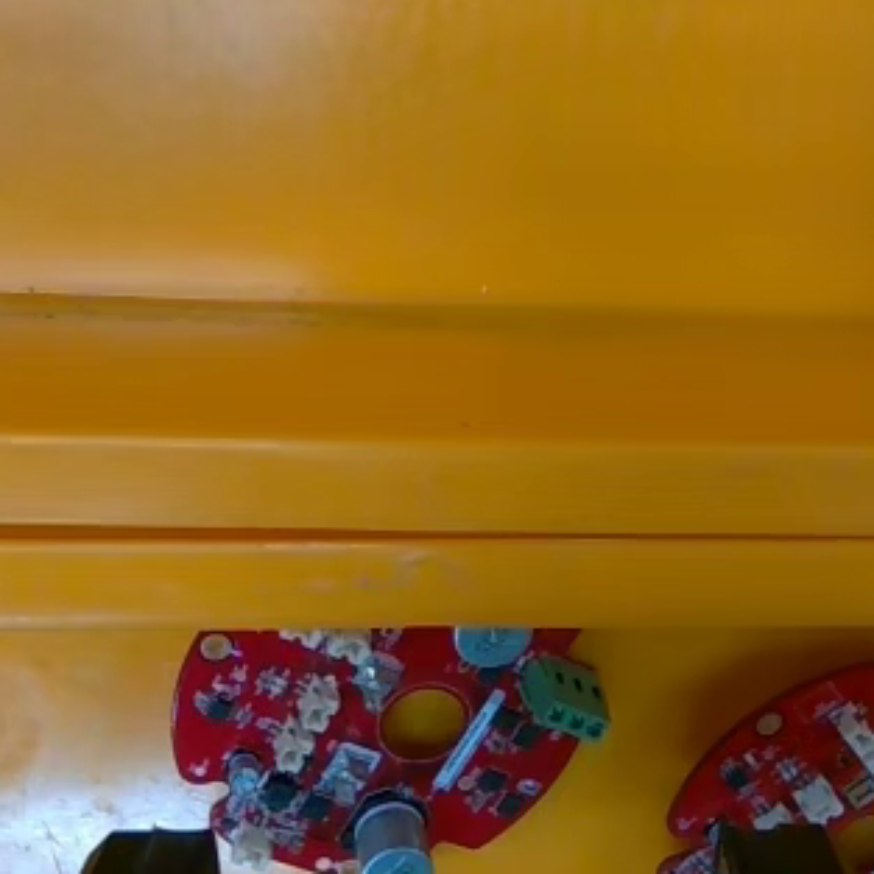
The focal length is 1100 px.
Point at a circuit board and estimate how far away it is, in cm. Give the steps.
Location: (294, 741)
Opposite edges: (174, 753), (573, 753)
Apparent span = 573 - 174 = 399 px
Physical span ~ 8.9 cm
Depth = focal length * physical span / apparent span = 1100 * 8.9 / 399 = 24.5 cm
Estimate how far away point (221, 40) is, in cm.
20.8
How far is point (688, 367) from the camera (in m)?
0.203
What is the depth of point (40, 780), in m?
0.246
